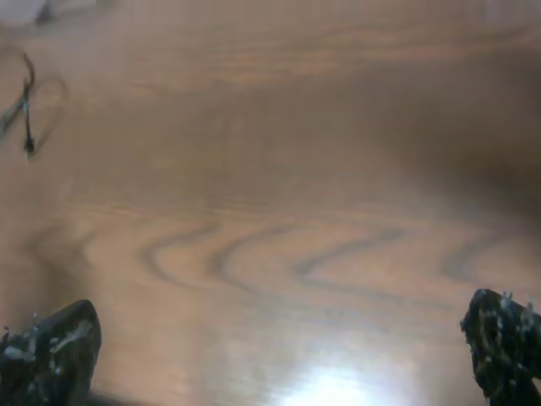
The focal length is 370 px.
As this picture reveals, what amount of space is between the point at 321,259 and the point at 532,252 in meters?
0.181

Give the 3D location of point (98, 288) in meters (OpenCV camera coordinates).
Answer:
(-0.212, 0.105, 0.452)

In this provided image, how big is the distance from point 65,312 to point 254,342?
0.306 m

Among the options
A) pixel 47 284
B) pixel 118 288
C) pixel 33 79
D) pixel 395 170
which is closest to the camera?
pixel 395 170

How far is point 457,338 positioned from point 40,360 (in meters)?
0.321

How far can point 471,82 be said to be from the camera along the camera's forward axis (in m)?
0.357

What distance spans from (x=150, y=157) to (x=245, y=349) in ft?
0.878

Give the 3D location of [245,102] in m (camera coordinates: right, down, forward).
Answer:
(-0.031, -0.124, 0.447)

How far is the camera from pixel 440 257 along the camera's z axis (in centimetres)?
32.7

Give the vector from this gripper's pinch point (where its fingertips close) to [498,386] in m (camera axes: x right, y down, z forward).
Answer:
(0.052, 0.008, -0.012)

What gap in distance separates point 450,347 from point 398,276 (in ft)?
0.232

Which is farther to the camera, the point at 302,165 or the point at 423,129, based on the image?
the point at 302,165

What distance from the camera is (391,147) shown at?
0.369m

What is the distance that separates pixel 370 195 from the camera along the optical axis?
1.194 feet

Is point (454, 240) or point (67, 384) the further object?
point (454, 240)

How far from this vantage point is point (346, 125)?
1.287 ft

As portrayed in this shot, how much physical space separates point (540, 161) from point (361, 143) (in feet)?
0.522

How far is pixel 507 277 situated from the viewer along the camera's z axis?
0.305m

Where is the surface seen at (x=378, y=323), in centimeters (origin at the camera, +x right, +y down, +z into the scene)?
(9.8, 10.9, 33.2)

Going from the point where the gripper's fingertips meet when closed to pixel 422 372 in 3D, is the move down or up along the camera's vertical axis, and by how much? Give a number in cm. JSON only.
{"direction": "down", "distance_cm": 11.0}

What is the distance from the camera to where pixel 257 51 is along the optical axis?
1.513 feet

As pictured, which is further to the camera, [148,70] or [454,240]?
[148,70]

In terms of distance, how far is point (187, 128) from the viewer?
1.536 feet

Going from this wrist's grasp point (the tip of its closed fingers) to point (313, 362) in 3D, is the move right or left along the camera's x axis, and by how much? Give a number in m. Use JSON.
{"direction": "right", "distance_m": 0.040}

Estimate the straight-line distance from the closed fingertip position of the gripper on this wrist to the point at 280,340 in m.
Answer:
0.282

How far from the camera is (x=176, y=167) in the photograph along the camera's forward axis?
1.502 feet

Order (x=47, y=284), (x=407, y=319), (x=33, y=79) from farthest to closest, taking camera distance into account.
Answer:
(x=33, y=79) → (x=47, y=284) → (x=407, y=319)
